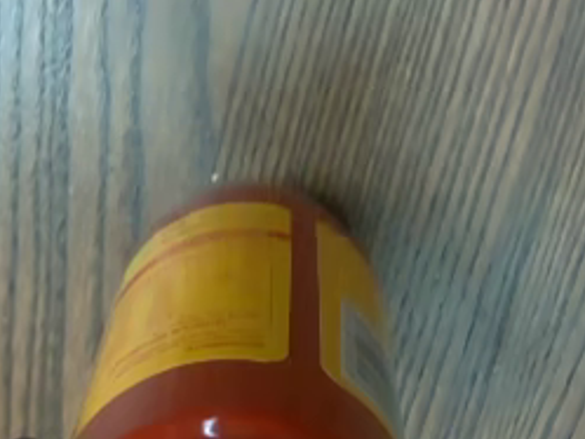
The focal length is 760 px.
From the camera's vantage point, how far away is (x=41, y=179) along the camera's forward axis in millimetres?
215

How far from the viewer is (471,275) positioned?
214 millimetres

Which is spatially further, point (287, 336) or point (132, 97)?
point (132, 97)

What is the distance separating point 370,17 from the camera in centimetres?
20.3

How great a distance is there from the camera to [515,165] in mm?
209

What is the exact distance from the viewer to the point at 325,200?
212 mm

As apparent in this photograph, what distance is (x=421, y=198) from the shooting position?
211 mm

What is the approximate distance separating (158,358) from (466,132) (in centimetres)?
13.6

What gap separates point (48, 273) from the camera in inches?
8.65

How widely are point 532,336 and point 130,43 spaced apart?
0.138m

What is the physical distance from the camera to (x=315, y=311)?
106mm

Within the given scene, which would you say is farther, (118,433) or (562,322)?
(562,322)

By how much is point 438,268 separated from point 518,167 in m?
0.035

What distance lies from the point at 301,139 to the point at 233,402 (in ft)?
0.442

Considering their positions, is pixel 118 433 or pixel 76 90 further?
pixel 76 90

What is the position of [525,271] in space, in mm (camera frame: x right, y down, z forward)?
(64, 14, 214)

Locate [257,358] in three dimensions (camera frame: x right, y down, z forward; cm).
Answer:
(-0.4, 1.6, 9.1)

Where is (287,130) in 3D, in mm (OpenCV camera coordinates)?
(-1, -25, 210)

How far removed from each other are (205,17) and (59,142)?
0.054m

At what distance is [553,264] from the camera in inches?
8.38
